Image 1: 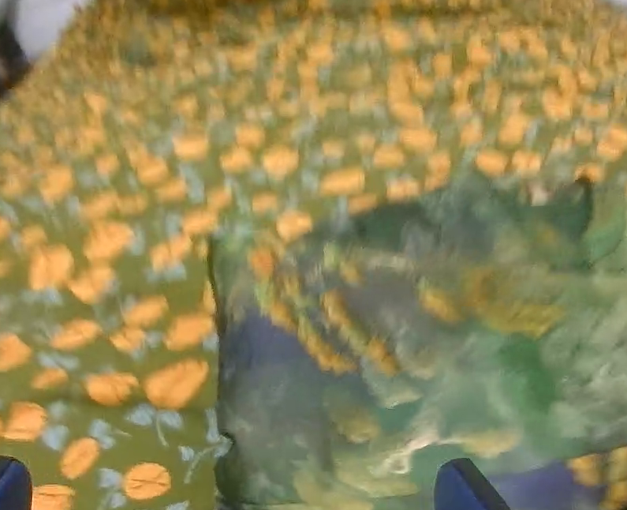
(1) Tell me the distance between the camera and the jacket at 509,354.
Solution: approx. 0.234m
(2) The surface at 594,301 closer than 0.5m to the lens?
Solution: yes
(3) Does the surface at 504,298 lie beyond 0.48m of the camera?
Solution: no
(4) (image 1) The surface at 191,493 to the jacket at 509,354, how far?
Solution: approx. 0.190m
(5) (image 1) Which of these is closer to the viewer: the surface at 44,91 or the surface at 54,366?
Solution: the surface at 54,366
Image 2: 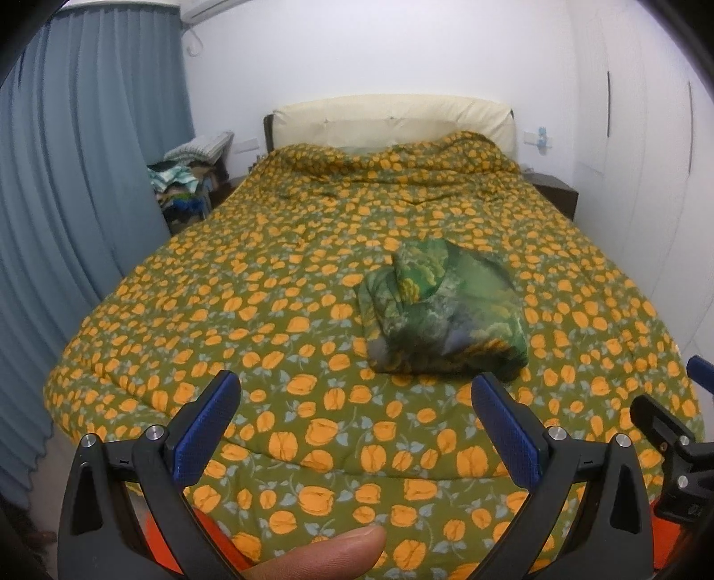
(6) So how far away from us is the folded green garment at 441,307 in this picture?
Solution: approx. 0.410m
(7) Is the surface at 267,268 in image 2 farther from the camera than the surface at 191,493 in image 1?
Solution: yes
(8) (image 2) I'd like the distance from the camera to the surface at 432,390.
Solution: approx. 0.432m
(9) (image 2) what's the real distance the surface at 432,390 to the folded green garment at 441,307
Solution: approx. 0.142m
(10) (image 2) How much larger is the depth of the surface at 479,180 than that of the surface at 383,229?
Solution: approx. 0.364m
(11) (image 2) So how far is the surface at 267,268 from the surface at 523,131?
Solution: approx. 1.944m
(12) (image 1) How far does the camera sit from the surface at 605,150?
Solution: approx. 0.530m
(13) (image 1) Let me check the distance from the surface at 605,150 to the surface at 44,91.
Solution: approx. 1.223m
